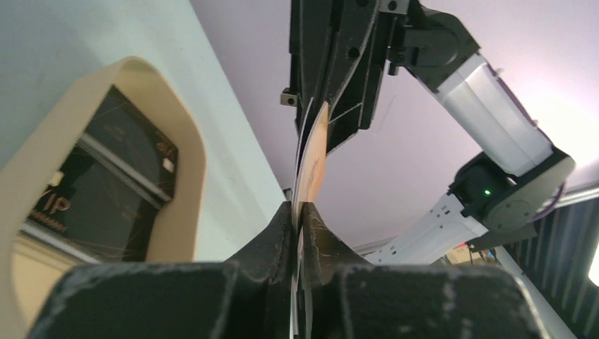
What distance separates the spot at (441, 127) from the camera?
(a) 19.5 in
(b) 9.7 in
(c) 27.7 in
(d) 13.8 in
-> c
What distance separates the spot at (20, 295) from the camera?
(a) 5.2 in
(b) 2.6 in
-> a
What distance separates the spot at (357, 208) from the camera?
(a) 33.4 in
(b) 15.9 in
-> a
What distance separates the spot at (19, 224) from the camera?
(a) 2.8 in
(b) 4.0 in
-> b
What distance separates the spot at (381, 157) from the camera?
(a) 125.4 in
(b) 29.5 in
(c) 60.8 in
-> b
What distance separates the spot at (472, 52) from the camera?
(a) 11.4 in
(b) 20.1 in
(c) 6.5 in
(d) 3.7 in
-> a
